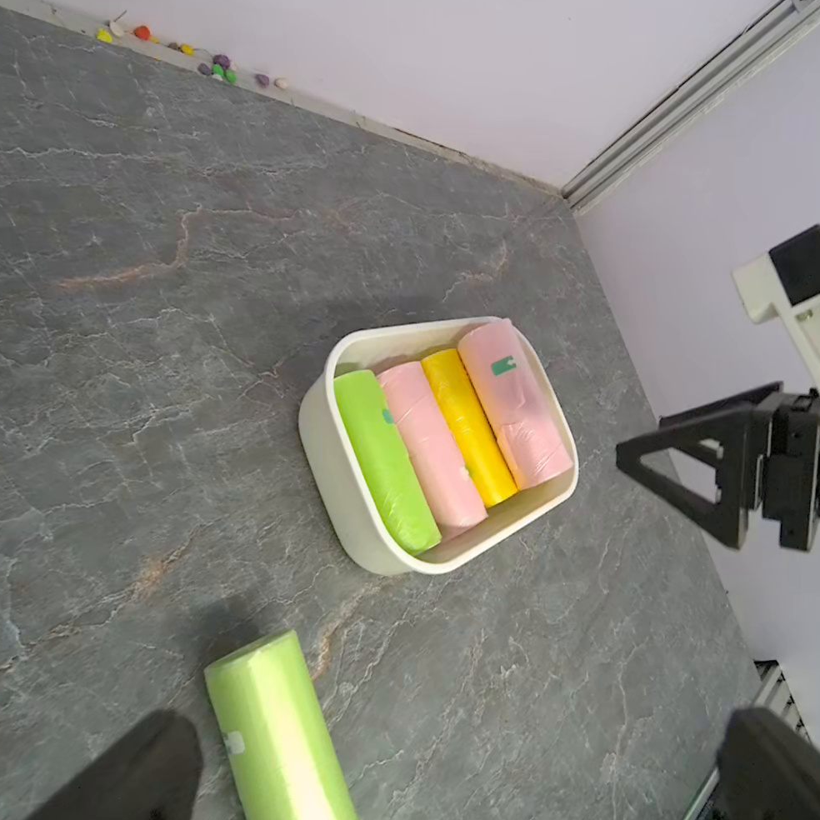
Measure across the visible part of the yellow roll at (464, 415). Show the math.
True span ≈ 12.0 cm
Edges: (437, 353), (502, 500)
Apparent span = √((502 − 437)² + (500 − 353)²) = 161 px
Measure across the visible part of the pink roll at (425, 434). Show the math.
True span ≈ 12.4 cm
Edges: (394, 366), (467, 528)
Apparent span = √((467 − 394)² + (528 − 366)²) = 178 px
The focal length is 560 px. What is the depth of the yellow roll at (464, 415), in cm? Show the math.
Distance from the camera = focal length × true span ÷ apparent span = 560 × 12.0 ÷ 161 = 41.7 cm
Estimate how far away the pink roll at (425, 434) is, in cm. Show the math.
Distance from the camera = focal length × true span ÷ apparent span = 560 × 12.4 ÷ 178 = 39.0 cm
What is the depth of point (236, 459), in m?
0.364
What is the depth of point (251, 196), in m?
0.450
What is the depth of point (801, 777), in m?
0.076
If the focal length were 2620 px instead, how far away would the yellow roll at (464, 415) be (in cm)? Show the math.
Distance from the camera = focal length × true span ÷ apparent span = 2620 × 12.0 ÷ 161 = 195.3 cm
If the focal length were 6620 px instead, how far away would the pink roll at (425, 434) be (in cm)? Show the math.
Distance from the camera = focal length × true span ÷ apparent span = 6620 × 12.4 ÷ 178 = 461.2 cm
